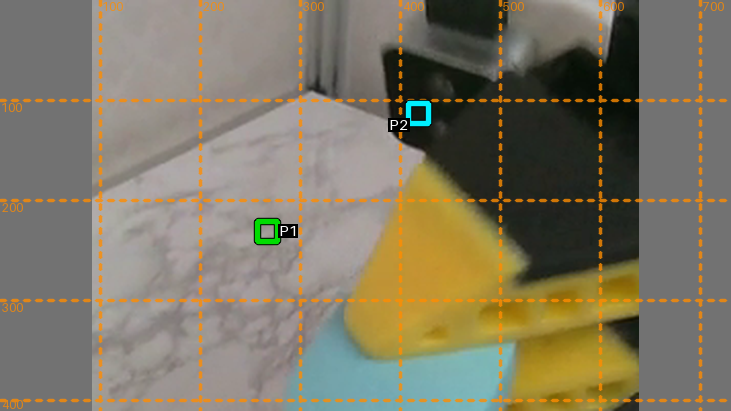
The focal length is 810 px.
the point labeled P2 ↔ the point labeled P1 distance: 17.1 in
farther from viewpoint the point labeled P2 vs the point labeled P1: The point labeled P1
